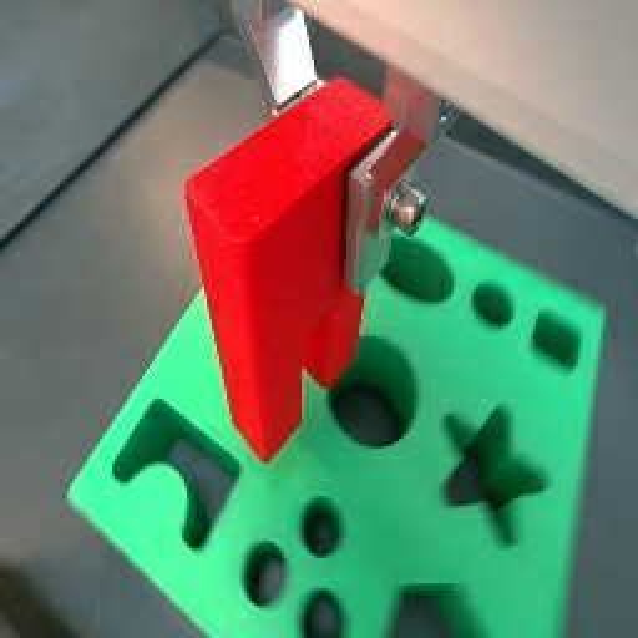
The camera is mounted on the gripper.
How far is the spot at pixel 596,566 away from the spot at pixel 616,512? [cm] Answer: 3.2
Work out how much farther the spot at pixel 198,103 lies from the camera than the spot at pixel 544,138 does. [cm] Answer: 34.1
Is the gap between the camera and the spot at pixel 168,315 smaller than 40 cm? Return a boolean. Answer: True
Is it more than 10 cm from the camera to the spot at pixel 596,566? Return a boolean. Answer: True
Estimate the real-world distance between the spot at pixel 198,103 and the spot at pixel 56,390. [cm] Answer: 25.5
Could you work out the distance between the spot at pixel 544,138 and the spot at pixel 285,68? [cm] Answer: 8.1
Depth to the spot at pixel 285,68, please. [cm] Answer: 12.1
